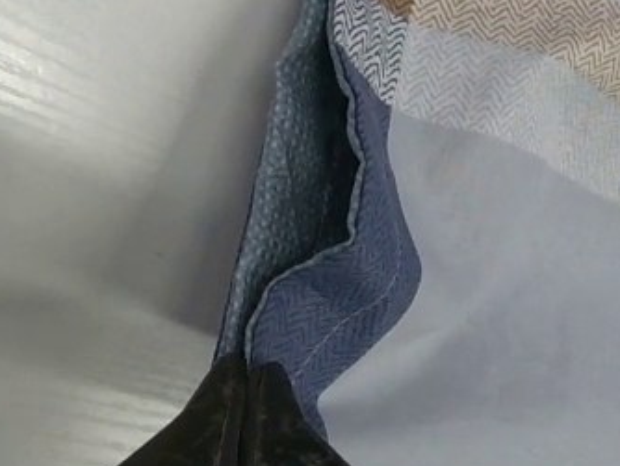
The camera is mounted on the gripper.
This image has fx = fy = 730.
the cloth at (574,208) camera range - 23.2 cm.
distance from pixel (344,327) to pixel (509,271) - 6.8 cm.
camera-nearest of pixel (64,123) and pixel (351,379) - Pixel (64,123).
pixel (364,444) depth value - 20.3 cm.
larger camera distance pixel (509,271) or pixel (344,327) - Pixel (509,271).
depth to pixel (333,36) - 18.3 cm.
camera range to pixel (214,106) - 18.7 cm.
